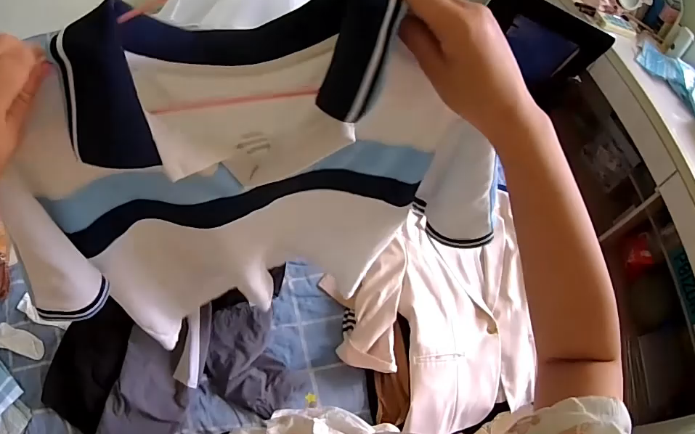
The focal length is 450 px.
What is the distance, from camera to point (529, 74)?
180.8 centimetres

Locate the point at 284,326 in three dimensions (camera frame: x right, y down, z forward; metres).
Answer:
(-0.140, 0.252, 1.002)

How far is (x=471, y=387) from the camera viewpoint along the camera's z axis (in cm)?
97.6

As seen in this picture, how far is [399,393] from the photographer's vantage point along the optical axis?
37.04 inches

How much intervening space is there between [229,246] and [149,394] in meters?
0.371

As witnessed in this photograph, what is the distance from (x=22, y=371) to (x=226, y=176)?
0.867m

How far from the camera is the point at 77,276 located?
388 mm

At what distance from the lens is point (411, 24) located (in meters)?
0.281

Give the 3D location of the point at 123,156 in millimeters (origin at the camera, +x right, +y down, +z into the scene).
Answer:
(-142, -41, 260)

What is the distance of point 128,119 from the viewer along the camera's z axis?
0.248 meters

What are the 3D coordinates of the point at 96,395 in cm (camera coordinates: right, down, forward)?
(-51.8, 38.3, 78.5)

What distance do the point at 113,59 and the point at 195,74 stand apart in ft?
0.216

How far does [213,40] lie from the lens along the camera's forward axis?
318 mm

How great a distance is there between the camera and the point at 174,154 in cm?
28.7

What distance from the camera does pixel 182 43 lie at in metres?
0.305
